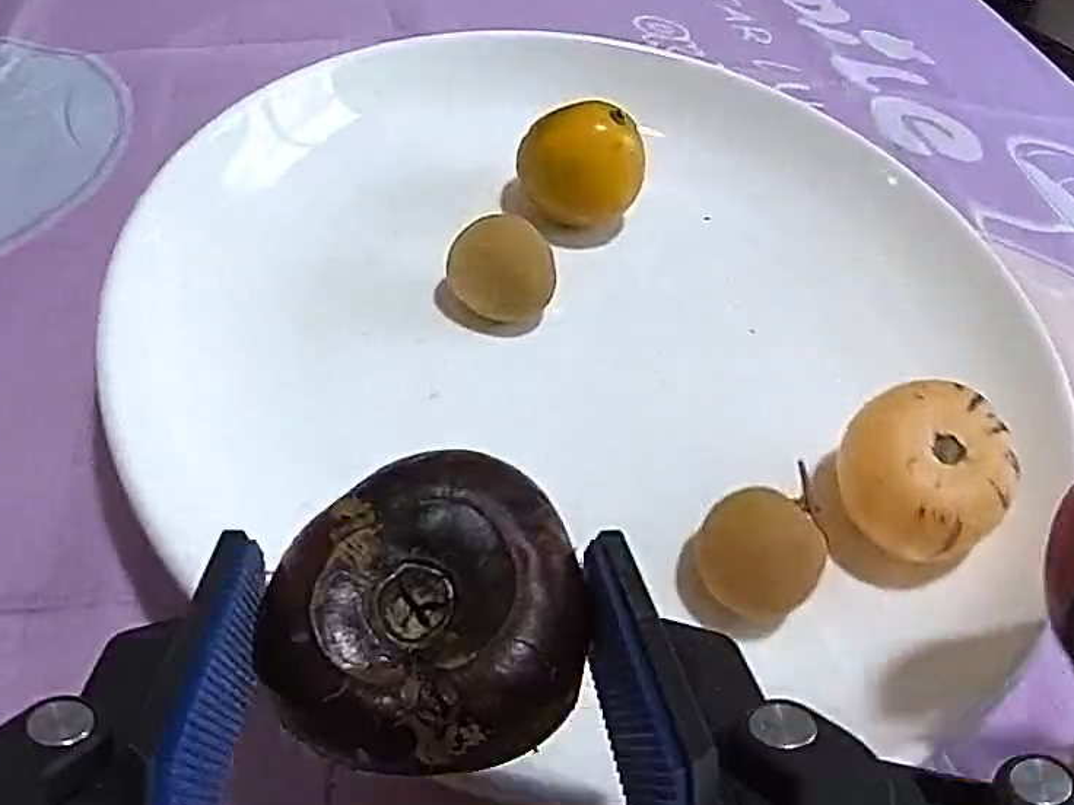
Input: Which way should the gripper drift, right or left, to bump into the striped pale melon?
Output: Right.
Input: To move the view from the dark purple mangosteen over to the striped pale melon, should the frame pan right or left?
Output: Right.
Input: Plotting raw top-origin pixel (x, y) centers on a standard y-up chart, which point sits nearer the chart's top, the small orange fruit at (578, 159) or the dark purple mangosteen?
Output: The dark purple mangosteen.
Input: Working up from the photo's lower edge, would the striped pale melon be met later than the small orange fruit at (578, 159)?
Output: No.
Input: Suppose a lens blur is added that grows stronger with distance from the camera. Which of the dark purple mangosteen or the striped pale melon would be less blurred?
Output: The dark purple mangosteen.
